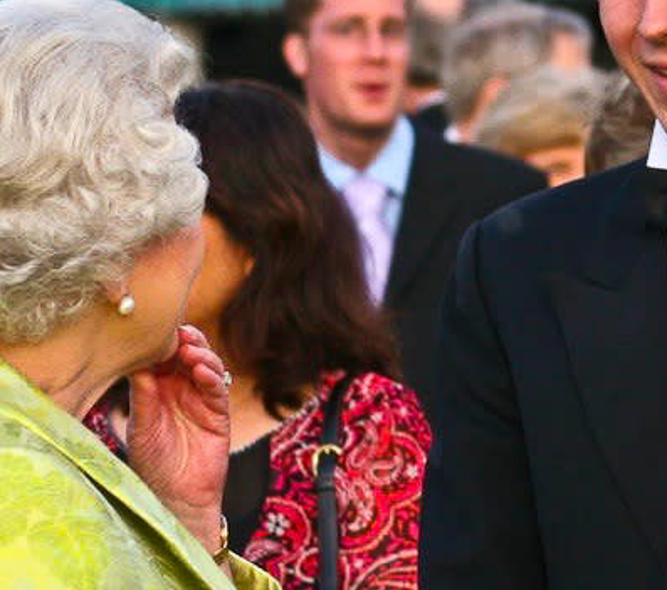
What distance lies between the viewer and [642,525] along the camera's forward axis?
6.44 meters

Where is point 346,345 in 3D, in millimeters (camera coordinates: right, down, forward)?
(25, 93, 8718)

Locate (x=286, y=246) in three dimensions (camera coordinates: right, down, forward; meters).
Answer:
(-0.09, -0.09, 8.85)

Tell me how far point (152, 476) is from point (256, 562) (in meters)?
1.33

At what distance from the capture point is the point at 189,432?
6860 mm

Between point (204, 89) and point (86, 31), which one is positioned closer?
point (86, 31)

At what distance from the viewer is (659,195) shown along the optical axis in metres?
6.65

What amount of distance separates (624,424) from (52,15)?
1.23 m

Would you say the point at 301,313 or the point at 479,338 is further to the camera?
the point at 301,313

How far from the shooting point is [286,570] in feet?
26.7

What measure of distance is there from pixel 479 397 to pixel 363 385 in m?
1.78

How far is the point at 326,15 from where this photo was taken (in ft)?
53.7

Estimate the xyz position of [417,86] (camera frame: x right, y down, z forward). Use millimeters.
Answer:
(366, -908, 20658)

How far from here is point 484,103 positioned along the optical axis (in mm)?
17422

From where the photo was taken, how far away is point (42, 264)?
558 cm

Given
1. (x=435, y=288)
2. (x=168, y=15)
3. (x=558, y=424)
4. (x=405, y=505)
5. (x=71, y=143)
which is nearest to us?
(x=71, y=143)

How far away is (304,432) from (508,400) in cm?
168

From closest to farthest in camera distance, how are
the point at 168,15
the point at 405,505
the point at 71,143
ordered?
the point at 71,143 < the point at 405,505 < the point at 168,15

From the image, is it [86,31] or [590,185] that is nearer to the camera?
[86,31]

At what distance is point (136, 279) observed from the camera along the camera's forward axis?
5.78 metres

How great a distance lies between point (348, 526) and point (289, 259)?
2.77ft

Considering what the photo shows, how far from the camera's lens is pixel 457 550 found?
21.8 ft

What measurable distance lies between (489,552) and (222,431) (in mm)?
486
